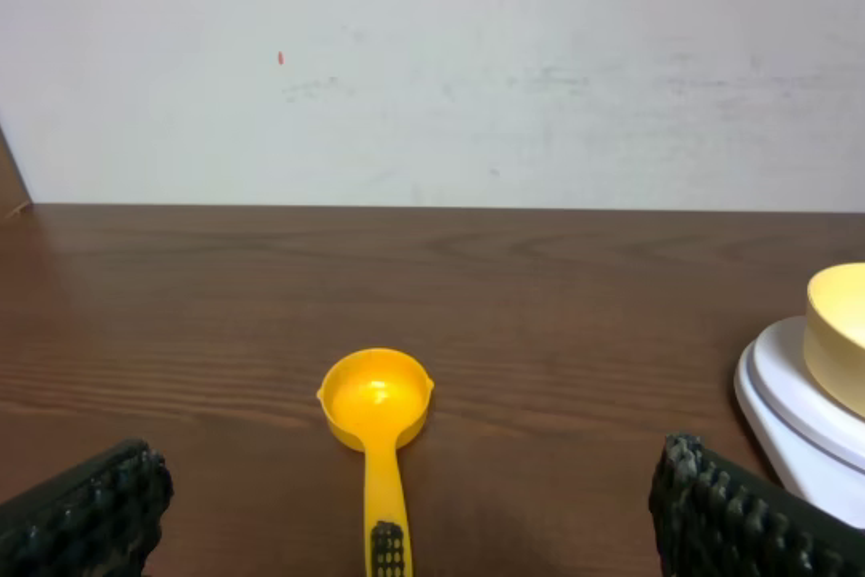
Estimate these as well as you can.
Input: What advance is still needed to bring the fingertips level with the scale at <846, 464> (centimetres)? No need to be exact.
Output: Roughly 12 centimetres.
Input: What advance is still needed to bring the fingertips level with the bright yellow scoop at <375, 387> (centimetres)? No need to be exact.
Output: Roughly 20 centimetres.
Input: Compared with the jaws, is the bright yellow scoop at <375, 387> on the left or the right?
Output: Left, as far as I can tell.
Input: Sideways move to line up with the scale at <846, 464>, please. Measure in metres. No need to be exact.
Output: 0.22 metres right, approximately.
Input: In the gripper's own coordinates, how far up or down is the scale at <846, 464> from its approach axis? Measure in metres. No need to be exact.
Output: You'd move 0.12 metres down.
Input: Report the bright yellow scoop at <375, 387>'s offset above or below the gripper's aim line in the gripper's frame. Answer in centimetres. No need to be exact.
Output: It's 13 centimetres down.
